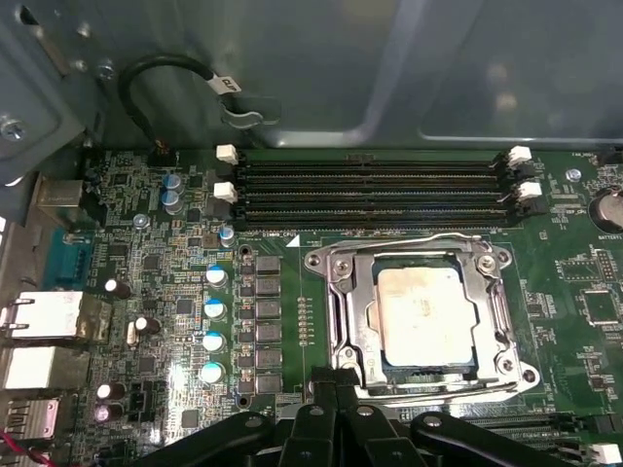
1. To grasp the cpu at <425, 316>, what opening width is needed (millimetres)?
50 millimetres
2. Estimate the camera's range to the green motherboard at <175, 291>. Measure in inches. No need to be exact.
7 inches
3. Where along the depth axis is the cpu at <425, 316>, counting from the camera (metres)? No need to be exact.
0.17 metres
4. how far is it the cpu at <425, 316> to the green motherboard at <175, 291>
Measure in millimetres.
114 millimetres
